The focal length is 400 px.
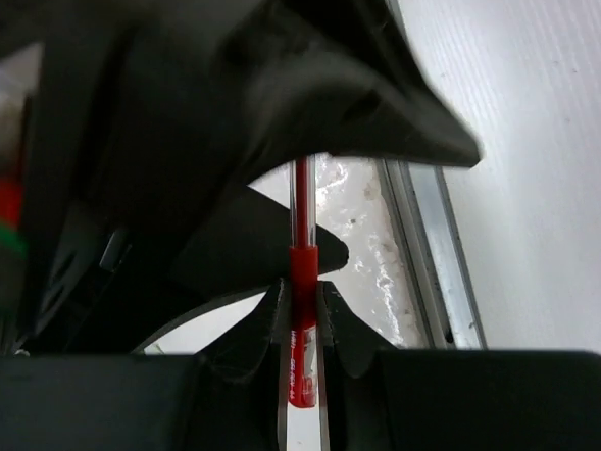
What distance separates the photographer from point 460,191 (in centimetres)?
27.0

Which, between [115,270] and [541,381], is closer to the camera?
[541,381]

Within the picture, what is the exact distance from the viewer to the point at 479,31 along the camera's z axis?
9.62 inches

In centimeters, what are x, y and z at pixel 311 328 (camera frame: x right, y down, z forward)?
(0.4, 3.6, 14.0)

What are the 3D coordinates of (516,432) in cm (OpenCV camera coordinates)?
(1.6, 1.5, 2.9)

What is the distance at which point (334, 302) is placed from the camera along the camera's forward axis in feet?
0.374

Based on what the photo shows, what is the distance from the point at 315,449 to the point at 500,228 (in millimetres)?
321

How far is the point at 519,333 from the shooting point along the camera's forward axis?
10.18 inches

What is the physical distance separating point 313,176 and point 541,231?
0.569 ft

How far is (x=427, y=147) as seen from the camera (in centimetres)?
10.0

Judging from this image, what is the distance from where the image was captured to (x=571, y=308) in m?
0.235

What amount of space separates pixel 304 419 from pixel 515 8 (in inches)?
16.40

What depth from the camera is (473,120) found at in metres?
0.256

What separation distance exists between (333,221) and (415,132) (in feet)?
0.862

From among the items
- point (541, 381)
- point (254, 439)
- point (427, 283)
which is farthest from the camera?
point (427, 283)

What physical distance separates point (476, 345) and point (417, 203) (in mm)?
113

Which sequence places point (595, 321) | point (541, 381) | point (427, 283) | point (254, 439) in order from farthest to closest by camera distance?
point (427, 283)
point (595, 321)
point (254, 439)
point (541, 381)

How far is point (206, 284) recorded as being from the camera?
13.0 centimetres

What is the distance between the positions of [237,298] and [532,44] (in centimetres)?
21.7

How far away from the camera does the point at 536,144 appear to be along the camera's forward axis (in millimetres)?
233

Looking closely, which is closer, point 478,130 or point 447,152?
point 447,152

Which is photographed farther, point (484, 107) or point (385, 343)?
point (484, 107)

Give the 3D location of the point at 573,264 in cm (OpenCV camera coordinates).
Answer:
(15.9, 2.3, 23.0)
